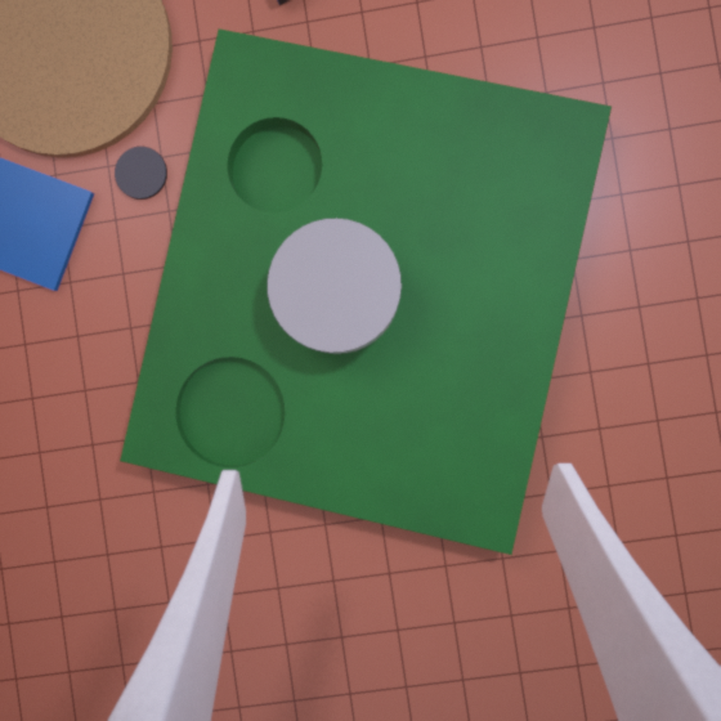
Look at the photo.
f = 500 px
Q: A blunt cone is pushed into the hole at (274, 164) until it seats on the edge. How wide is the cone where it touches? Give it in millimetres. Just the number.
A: 43
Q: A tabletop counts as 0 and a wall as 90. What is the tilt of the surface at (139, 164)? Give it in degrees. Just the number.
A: 0
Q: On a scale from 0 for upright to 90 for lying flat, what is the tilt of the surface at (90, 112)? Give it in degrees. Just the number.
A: 90
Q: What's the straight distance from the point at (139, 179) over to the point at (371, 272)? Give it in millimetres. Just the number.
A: 125
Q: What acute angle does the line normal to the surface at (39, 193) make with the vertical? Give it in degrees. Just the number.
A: 0
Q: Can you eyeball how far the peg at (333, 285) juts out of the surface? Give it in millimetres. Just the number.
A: 19
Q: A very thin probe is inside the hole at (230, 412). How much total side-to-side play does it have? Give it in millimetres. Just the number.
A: 49
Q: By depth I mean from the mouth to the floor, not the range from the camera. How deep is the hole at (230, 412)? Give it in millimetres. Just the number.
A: 5
